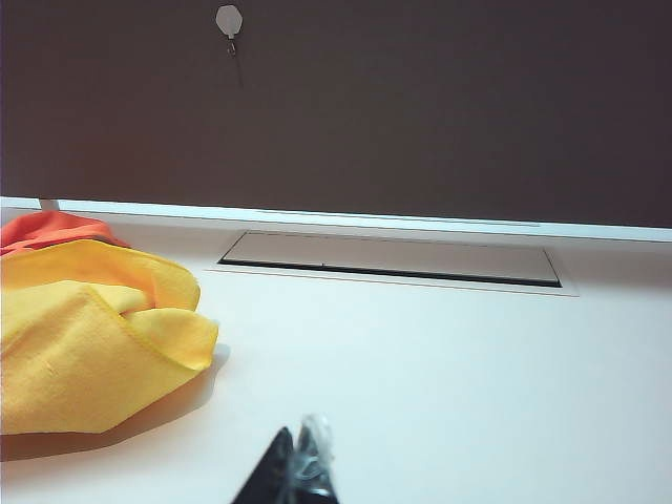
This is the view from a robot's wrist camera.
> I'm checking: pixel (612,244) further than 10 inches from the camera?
Yes
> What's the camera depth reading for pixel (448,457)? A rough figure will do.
12 inches
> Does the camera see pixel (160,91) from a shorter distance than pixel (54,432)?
No
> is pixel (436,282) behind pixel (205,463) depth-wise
Yes
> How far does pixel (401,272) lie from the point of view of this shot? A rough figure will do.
20 inches
